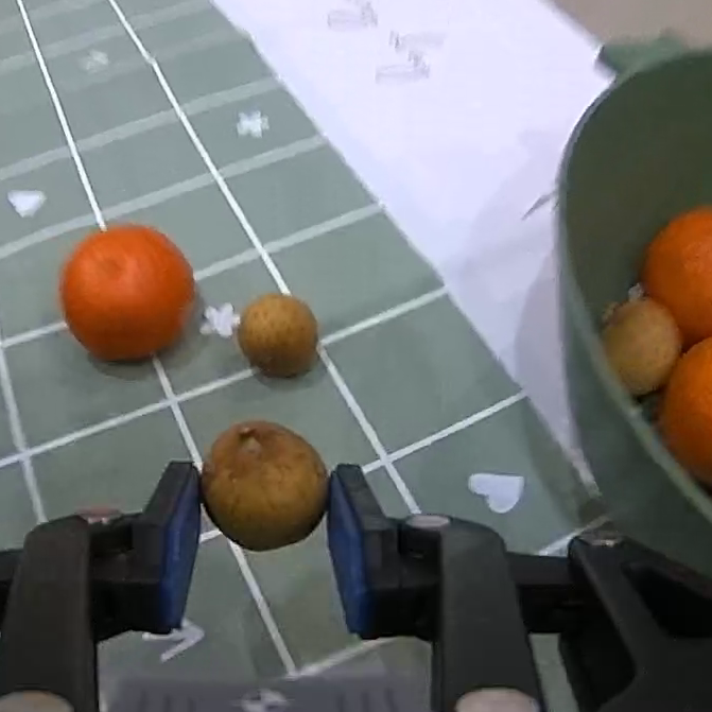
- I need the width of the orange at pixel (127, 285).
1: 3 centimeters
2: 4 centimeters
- 2
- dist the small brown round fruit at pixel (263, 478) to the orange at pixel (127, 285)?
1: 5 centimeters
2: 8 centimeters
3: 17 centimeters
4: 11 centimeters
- 4
